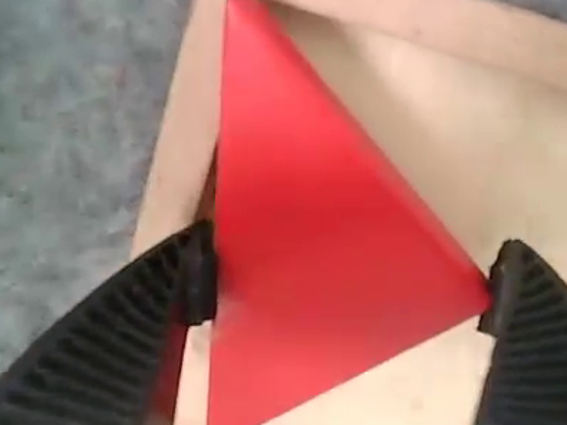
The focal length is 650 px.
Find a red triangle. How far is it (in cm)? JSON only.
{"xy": [345, 272], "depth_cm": 11.6}
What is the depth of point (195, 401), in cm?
15.2
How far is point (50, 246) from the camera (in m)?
0.14
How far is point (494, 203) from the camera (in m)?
0.13
